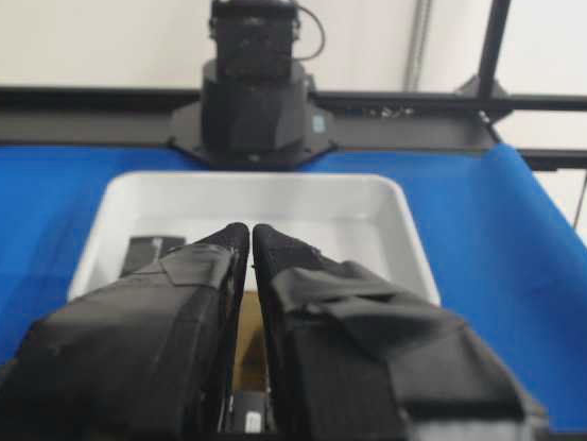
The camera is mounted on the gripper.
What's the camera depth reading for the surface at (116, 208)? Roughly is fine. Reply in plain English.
60 centimetres from the camera.
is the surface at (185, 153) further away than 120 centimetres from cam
no
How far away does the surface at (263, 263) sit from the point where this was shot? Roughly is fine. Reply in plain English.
I'd estimate 10 centimetres.
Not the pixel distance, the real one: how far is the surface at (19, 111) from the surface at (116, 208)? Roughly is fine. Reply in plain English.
It comes to 33 centimetres.
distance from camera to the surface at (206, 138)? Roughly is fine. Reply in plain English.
The surface at (206, 138) sits about 74 centimetres away.
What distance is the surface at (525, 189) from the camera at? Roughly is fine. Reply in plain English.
Maybe 72 centimetres.
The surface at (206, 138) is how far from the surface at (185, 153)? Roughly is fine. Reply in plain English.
~3 centimetres
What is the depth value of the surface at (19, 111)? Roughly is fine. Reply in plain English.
Depth: 83 centimetres.
